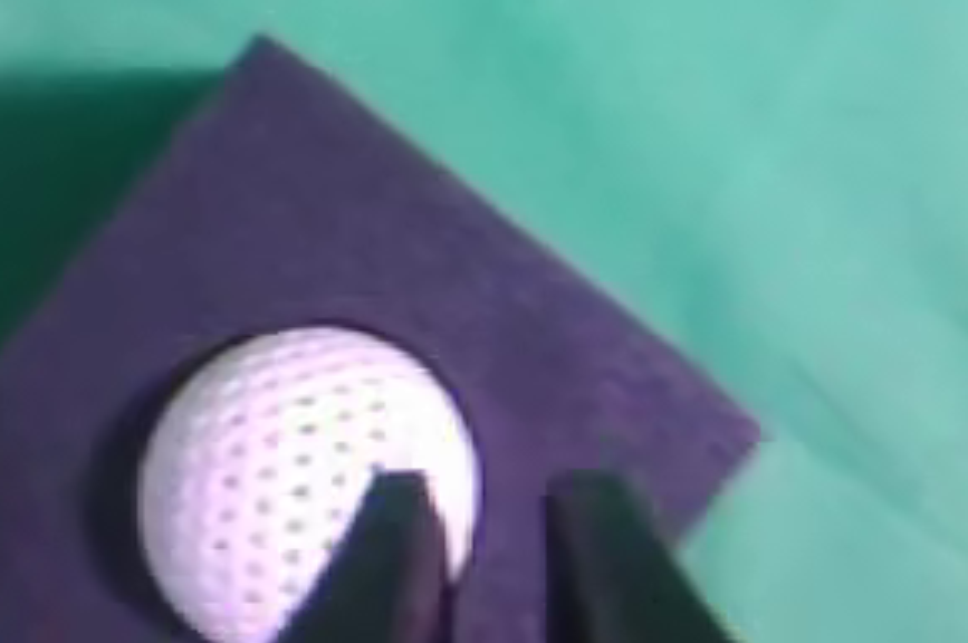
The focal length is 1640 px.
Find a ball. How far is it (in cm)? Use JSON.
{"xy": [272, 463], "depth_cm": 18.8}
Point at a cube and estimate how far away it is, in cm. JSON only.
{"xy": [547, 326], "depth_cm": 20.4}
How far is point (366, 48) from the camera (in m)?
0.288
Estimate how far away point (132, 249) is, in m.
0.203
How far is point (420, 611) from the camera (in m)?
0.093
